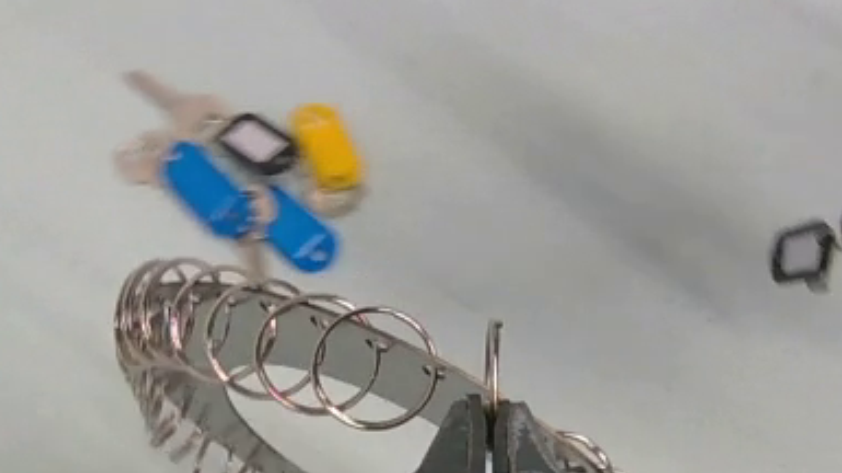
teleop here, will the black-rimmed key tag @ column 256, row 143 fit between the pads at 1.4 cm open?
No.
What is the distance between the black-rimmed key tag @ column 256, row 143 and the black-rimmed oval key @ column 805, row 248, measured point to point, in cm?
22.8 cm.
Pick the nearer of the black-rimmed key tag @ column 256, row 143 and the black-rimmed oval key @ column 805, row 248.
The black-rimmed oval key.
